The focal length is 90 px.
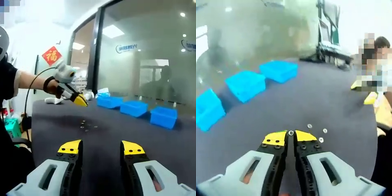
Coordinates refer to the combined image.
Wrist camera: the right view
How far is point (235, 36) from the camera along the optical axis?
0.316 metres

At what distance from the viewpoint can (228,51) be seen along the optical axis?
33.0 cm

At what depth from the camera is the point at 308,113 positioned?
0.228 m

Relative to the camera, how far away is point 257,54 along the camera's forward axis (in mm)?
502

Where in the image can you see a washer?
(290,132)

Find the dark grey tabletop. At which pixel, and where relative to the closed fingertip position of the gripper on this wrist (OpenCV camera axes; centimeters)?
(322,98), offset (10.0, -4.5, 15.6)

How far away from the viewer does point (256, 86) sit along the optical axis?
0.906 feet

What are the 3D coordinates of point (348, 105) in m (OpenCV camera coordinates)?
(0.183, 0.026, 0.250)

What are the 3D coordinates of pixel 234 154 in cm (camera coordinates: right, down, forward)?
(-12.6, 12.2, 12.2)

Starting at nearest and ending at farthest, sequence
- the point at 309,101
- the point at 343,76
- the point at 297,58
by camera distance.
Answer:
the point at 309,101, the point at 343,76, the point at 297,58

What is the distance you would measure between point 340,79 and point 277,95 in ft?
1.096

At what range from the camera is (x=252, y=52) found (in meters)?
0.471

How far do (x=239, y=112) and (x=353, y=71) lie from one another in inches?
30.61

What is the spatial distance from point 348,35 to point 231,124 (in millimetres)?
1930

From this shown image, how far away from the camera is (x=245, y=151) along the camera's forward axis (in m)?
0.134

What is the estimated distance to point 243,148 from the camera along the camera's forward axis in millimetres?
139

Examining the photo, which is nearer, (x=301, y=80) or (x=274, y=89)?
(x=274, y=89)

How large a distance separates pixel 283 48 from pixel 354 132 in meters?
0.762

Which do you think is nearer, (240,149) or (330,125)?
(240,149)
